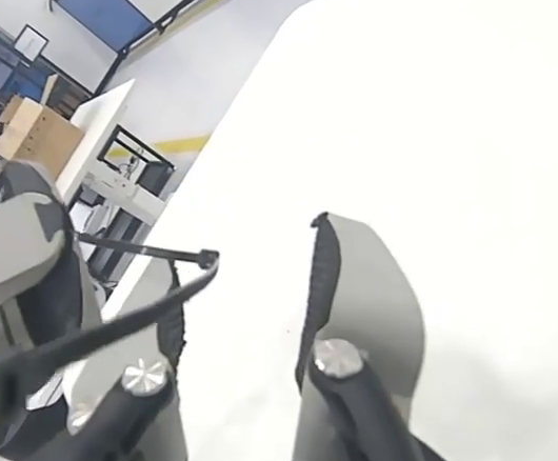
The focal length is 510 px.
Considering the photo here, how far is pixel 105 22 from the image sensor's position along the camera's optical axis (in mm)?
4719

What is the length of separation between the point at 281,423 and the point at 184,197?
35.8 cm

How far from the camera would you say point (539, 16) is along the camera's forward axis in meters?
0.321

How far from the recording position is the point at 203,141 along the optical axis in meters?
2.461

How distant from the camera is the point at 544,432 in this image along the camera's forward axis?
0.191m

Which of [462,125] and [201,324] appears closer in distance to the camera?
[462,125]

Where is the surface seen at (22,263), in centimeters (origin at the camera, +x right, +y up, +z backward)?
(-7.4, -1.0, -13.3)

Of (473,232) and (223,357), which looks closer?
(473,232)

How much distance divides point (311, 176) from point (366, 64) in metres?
0.118

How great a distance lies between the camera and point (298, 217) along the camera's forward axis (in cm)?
38.9

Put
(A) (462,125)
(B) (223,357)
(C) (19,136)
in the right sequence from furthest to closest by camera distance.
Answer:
(C) (19,136) > (B) (223,357) > (A) (462,125)

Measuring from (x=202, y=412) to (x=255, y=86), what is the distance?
0.416 meters

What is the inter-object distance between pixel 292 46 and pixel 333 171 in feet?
0.875

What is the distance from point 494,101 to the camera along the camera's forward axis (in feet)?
1.013

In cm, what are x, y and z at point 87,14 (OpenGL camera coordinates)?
(-188.8, 215.0, -474.9)

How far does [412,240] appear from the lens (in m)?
0.295

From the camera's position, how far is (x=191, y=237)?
51.2 centimetres

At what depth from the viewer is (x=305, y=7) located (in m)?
0.622

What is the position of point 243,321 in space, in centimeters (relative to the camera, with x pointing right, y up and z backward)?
(-2.5, -7.1, -36.7)

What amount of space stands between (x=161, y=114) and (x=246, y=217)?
9.710 feet

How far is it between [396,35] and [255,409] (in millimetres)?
332

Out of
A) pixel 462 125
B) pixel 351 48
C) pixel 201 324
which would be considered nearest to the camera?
pixel 462 125
